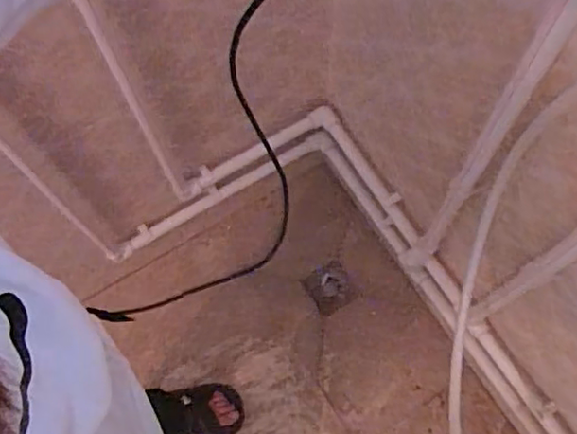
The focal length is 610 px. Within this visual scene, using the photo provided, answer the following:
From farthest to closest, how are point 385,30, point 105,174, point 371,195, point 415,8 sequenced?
point 371,195, point 105,174, point 385,30, point 415,8

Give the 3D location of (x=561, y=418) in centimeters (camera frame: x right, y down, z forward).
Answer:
(45.3, 33.4, 101.2)

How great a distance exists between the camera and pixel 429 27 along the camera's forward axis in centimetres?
75.5

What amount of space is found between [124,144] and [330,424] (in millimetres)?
766

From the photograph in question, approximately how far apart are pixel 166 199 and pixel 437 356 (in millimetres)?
693

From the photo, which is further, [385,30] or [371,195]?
[371,195]

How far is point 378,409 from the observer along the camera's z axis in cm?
135.6

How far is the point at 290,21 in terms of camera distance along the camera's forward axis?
37.42 inches

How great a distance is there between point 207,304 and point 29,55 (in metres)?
0.806

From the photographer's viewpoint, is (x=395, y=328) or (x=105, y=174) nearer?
(x=105, y=174)

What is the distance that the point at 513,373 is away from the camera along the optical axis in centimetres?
108.1

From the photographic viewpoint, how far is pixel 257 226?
1.488m

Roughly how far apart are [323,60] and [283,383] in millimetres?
735

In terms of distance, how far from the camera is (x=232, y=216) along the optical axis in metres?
1.481

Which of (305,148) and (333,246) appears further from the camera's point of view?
(333,246)

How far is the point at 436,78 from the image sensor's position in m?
0.799

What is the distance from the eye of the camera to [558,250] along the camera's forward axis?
27.89 inches

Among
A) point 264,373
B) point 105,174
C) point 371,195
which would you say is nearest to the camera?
point 105,174

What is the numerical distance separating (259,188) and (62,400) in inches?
45.33

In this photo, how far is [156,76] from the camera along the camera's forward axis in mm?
934

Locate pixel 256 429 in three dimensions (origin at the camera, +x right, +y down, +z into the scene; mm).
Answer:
(-71, 476, 1365)

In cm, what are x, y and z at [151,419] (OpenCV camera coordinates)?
(-12.8, 18.9, 57.1)

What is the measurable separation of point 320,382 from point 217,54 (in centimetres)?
78.2
